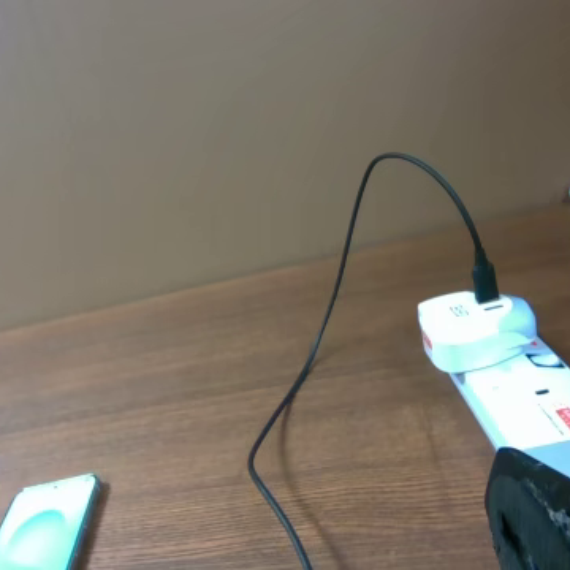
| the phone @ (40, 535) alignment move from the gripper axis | 5.3 in left, 8.7 in down |
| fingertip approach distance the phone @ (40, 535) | 6.5 in |
